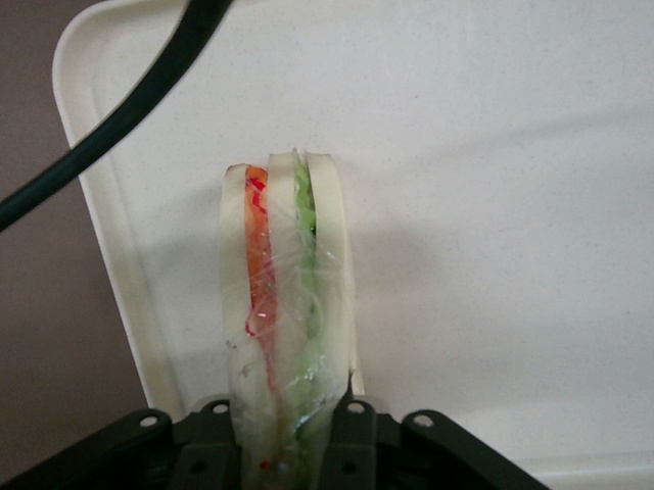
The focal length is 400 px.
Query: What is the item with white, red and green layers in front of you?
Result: It is a sandwich in clear plastic wrapping.
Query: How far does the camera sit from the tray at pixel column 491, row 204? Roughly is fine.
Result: 18 centimeters.
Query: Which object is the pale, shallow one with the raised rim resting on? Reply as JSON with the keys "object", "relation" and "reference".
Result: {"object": "white tray", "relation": "on", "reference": "brown surface"}
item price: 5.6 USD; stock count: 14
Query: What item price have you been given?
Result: The item price is 5.6 USD.
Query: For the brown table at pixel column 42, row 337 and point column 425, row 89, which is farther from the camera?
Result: The brown table at pixel column 42, row 337.
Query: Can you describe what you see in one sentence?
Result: A sandwich in clear wrapping is between two black gripper fingers over a white tray, with a black cable crossing the upper left corner.
